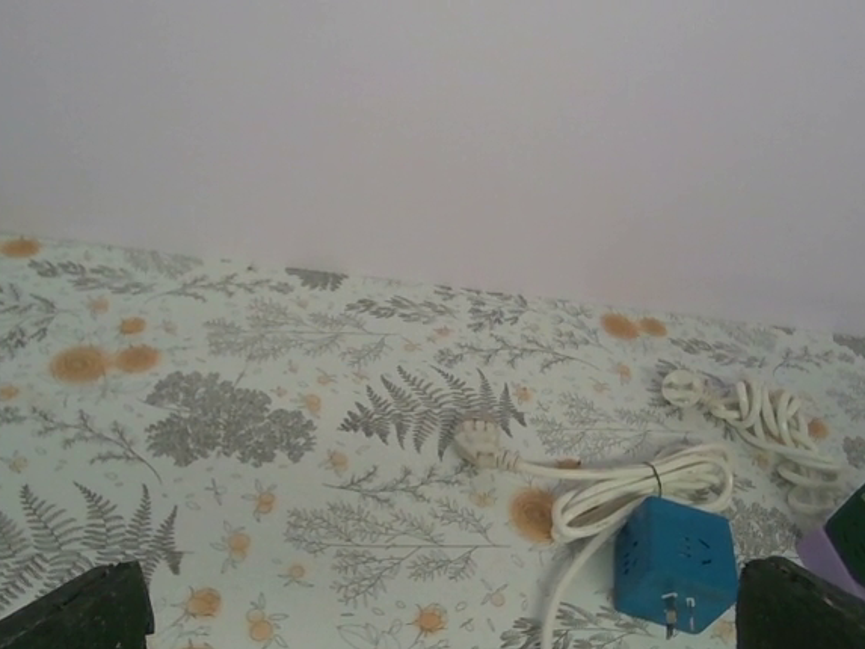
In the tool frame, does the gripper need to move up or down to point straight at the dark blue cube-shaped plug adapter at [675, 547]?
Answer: down
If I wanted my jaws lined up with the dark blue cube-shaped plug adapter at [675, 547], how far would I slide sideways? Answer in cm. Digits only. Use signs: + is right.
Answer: +15.2
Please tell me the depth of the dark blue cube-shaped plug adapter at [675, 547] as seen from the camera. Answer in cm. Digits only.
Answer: 41.2
